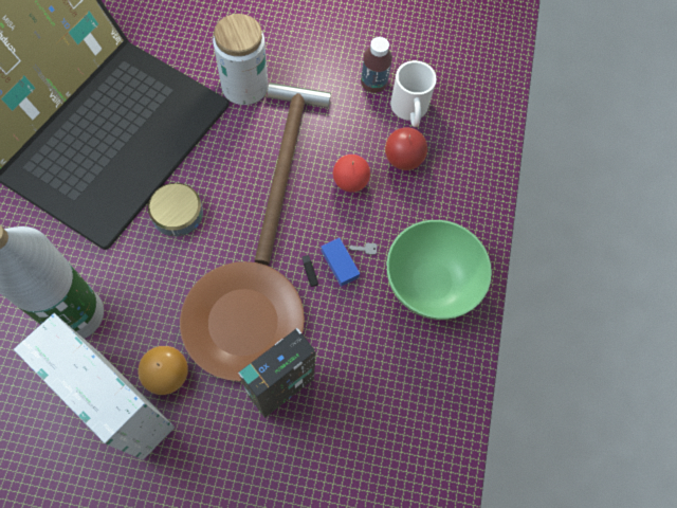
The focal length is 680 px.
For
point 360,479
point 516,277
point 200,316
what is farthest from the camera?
point 516,277

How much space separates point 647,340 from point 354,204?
99.5 cm

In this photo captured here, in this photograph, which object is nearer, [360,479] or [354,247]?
[360,479]

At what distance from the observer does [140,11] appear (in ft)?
4.212

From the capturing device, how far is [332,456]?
99.7cm

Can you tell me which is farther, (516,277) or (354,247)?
(516,277)

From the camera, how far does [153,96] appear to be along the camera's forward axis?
3.933ft

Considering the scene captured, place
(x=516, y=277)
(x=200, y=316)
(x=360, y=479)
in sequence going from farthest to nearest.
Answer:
(x=516, y=277) > (x=200, y=316) > (x=360, y=479)

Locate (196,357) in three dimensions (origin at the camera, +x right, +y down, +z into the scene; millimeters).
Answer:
(-214, 155, 1024)

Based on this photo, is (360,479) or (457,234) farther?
(457,234)

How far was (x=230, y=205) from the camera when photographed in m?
1.141

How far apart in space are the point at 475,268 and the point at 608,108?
1.153m

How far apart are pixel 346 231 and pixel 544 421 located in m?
0.823

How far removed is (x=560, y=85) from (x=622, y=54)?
0.781ft

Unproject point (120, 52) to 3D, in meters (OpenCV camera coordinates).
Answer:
(-0.396, -0.365, 1.232)

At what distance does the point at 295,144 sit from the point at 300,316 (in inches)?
12.27

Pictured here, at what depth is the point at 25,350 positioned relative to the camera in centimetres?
83.0

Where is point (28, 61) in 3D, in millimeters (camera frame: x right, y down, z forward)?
(-504, -311, 1103)

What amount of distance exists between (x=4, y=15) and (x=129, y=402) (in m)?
0.652

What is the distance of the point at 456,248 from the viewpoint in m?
1.104

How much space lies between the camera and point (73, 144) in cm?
115.6

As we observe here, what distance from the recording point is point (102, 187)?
1.129 metres

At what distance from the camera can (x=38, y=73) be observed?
112.3 cm
